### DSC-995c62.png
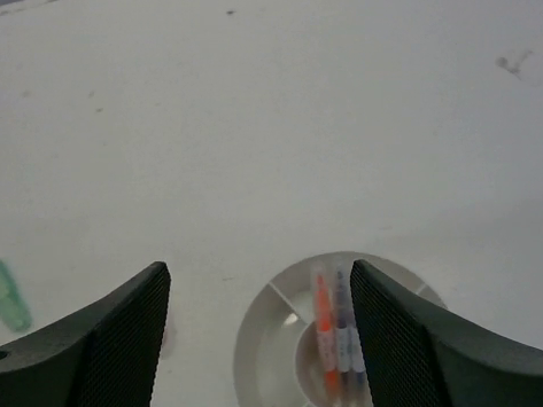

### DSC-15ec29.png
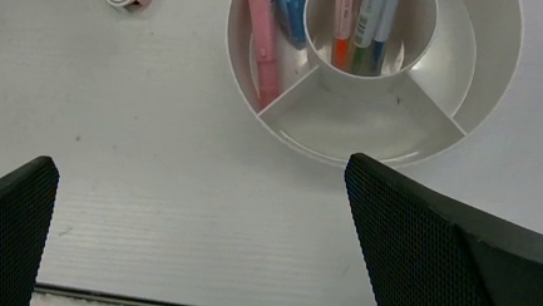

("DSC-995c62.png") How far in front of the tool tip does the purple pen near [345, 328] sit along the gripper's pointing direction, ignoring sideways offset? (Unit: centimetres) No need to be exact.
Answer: 3 centimeters
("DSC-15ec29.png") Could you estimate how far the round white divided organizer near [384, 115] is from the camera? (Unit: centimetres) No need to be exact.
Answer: 31 centimeters
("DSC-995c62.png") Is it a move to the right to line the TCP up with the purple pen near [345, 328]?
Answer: yep
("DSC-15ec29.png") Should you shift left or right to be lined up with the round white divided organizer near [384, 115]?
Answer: right
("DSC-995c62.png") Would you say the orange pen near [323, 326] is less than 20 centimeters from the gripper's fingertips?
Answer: yep
